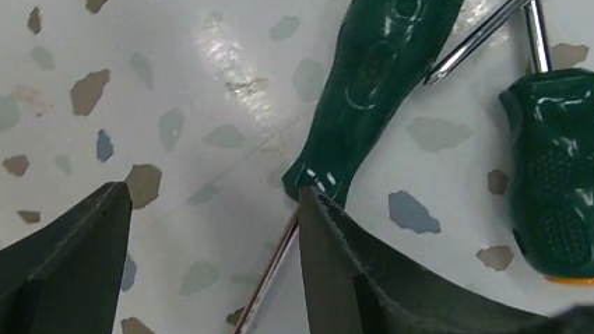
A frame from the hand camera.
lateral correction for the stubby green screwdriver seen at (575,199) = right
